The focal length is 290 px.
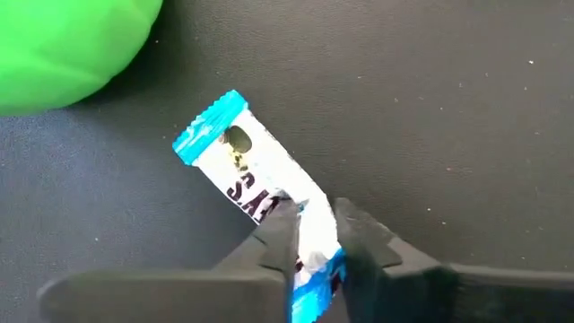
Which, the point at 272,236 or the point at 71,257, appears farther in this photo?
the point at 71,257

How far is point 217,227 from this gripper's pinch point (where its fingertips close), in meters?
0.04

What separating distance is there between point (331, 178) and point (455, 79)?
56mm

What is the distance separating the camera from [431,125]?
104mm

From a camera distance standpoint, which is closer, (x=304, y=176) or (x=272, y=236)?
(x=272, y=236)

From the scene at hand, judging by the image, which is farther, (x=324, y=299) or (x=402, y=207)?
(x=402, y=207)

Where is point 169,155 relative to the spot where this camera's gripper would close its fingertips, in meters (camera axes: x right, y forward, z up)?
(-0.056, 0.001, 0.022)

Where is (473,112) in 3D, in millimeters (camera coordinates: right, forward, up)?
(66, 102, 18)

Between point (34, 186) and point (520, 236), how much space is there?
0.18m

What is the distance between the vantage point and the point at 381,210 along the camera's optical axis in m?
0.11

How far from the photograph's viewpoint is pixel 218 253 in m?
0.11

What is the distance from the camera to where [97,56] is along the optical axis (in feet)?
0.29

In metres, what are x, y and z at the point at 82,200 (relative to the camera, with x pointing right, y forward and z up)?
(-0.081, 0.113, -0.014)

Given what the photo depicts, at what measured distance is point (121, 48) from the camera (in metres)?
0.09

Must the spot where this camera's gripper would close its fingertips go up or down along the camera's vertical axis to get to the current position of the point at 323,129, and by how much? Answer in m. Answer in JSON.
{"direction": "up", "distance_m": 0.032}

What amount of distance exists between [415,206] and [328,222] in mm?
36

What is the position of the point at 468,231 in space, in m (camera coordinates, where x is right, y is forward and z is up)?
(0.065, 0.104, -0.025)

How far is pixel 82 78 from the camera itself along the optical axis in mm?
89

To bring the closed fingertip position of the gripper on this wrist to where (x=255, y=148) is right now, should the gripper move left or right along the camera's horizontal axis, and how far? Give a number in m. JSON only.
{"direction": "left", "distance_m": 0.021}

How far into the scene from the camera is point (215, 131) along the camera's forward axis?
0.300 ft

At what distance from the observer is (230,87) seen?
0.11m

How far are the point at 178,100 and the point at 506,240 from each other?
0.13m

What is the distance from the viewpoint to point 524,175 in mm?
102

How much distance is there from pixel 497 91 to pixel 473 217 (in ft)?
0.15
